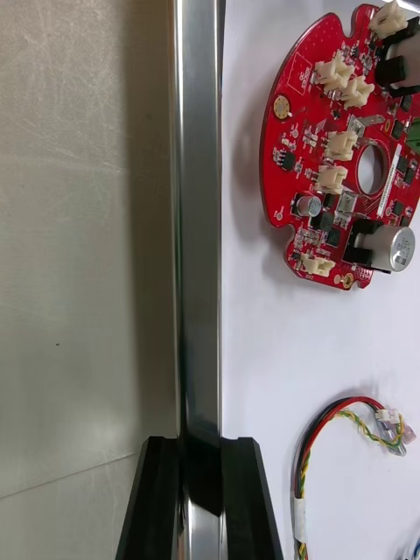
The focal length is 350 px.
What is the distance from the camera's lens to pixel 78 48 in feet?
0.293

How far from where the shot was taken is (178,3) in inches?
3.22

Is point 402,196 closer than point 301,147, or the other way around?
point 301,147

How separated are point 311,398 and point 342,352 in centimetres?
2.4

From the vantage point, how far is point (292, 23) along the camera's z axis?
0.113 meters

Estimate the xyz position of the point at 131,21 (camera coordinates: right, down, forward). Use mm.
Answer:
(-19, -71, 94)

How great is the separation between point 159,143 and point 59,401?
3.25 inches

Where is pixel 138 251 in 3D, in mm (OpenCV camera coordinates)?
(-19, -9, 105)

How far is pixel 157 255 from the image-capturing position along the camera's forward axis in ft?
0.353

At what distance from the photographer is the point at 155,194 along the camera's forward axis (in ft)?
0.342

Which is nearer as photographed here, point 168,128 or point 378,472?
point 168,128

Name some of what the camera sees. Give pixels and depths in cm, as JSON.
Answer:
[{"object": "circuit board", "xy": [346, 149], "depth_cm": 11.2}]

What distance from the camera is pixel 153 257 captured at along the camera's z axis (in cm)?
10.7

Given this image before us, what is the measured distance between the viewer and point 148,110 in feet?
0.326

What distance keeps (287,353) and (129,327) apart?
0.064m

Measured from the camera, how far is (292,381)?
0.139m

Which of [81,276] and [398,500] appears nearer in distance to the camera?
[81,276]
